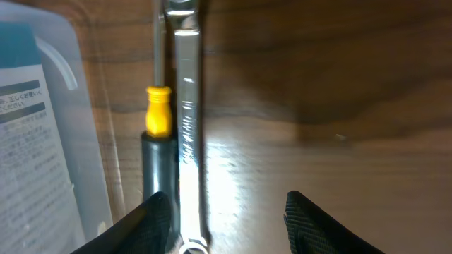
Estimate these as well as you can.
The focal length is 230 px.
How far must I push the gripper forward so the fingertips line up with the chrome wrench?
4.1 cm

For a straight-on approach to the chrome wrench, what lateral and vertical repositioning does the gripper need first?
left by 2.0 cm, then up by 7.4 cm

